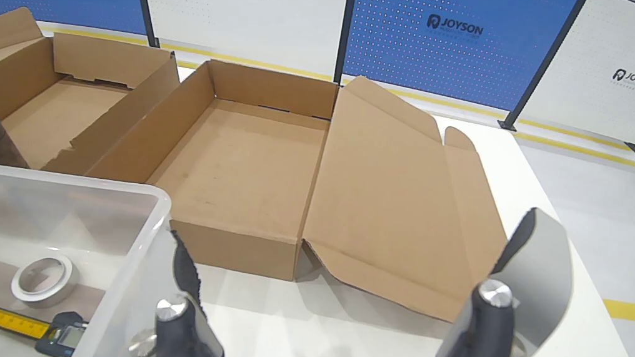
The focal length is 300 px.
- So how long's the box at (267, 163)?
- 19.0 inches
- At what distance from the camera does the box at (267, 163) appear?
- 16.4 inches
